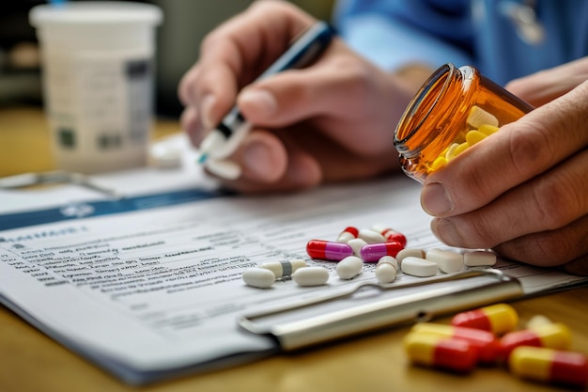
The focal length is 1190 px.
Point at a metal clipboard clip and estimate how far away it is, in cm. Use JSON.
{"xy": [378, 308], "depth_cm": 40.3}
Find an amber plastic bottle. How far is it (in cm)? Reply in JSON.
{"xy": [452, 117], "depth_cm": 44.5}
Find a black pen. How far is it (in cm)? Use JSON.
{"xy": [286, 61], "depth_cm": 61.2}
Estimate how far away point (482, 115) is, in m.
0.45
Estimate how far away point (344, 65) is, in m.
0.61
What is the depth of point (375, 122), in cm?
62.4
